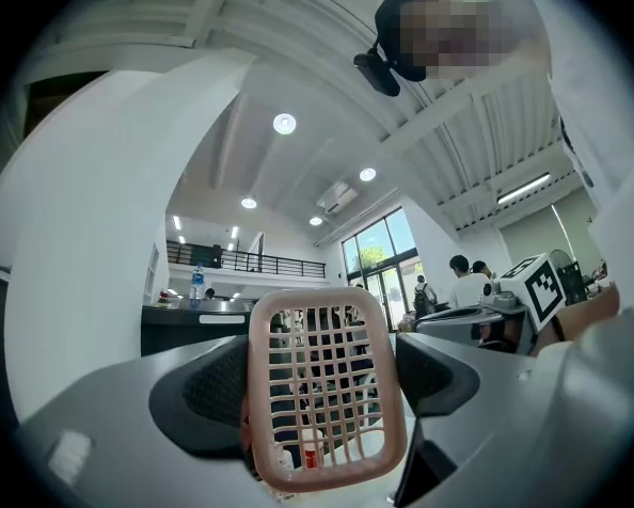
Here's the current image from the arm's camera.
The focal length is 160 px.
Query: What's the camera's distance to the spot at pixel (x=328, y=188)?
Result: approximately 220in
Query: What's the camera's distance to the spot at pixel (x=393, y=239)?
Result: approximately 218in
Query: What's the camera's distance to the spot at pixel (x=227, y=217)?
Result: approximately 211in
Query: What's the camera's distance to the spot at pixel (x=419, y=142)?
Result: approximately 56in
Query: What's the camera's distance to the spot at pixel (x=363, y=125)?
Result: approximately 47in
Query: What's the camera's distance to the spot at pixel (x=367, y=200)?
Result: approximately 220in
